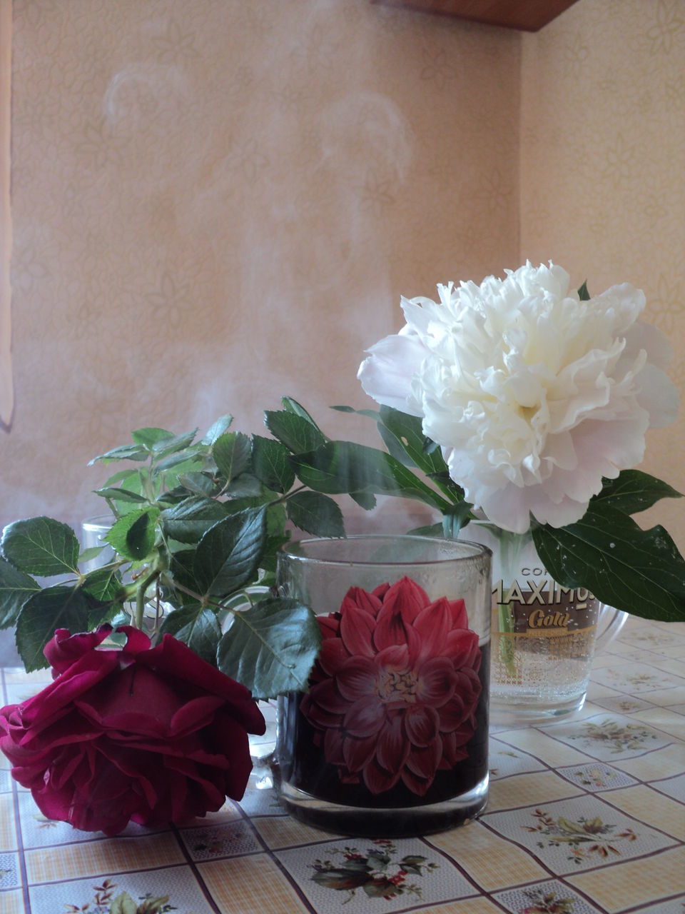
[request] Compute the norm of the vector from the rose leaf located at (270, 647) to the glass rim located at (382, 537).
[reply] Approx. 7.3cm
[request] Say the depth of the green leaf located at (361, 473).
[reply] Approx. 51.8cm
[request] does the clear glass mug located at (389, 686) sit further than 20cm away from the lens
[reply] Yes
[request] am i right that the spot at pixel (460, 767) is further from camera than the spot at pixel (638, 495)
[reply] No
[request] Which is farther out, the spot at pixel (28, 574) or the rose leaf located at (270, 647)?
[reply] The spot at pixel (28, 574)
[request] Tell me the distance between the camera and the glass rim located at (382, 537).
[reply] Approx. 48.0cm
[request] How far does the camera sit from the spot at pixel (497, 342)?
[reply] Approx. 45.8cm
